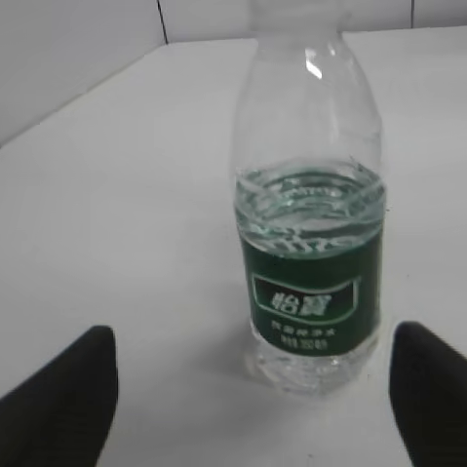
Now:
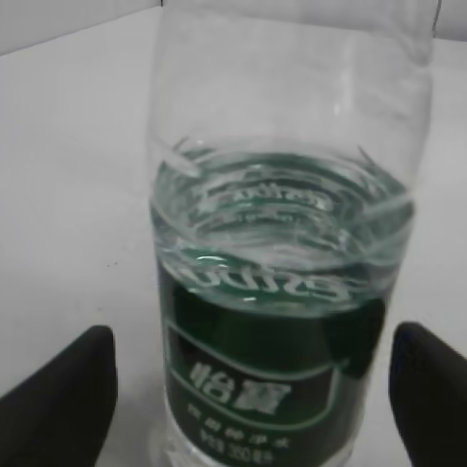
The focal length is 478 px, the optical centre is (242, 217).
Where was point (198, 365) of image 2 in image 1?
[276, 294]
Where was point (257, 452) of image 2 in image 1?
[317, 341]
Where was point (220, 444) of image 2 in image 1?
[295, 341]
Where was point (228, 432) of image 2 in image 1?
[298, 332]
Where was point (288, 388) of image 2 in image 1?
[329, 297]
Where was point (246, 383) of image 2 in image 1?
[305, 298]
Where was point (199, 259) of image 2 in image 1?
[266, 234]
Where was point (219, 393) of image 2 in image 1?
[290, 308]
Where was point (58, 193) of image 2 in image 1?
[131, 213]
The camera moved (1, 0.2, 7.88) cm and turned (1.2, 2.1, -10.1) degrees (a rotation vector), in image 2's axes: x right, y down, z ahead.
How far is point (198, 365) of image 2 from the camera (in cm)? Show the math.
In image 1: (276, 294)
Lens distortion: small
With the camera's turn undone = (276, 294) rotated by (-1.2, -2.1, 10.1) degrees = (244, 307)
Disparity in y = 307 − 365 = -58 px
Pixels from centre = 307 − 217 = 90 px
Depth = (focal length × move down − pixels from centre × move ahead) ÷ disparity = (478 × 0.2 − 90 × 7.88) ÷ (-58) = (95.6 − 709.2) ÷ (-58) = -613.6 ÷ (-58) = 10.6 cm
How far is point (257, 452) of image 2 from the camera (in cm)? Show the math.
In image 1: (317, 341)
Lens distortion: small
With the camera's turn undone = (317, 341) rotated by (-1.2, -2.1, 10.1) degrees = (276, 361)
Disparity in y = 361 − 452 = -91 px
Pixels from centre = 361 − 217 = 144 px
Depth = (focal length × move down − pixels from centre × move ahead) ÷ disparity = (478 × 0.2 − 144 × 7.88) ÷ (-91) = (95.6 − 1134.72) ÷ (-91) = -1039.12 ÷ (-91) = 11.4 cm
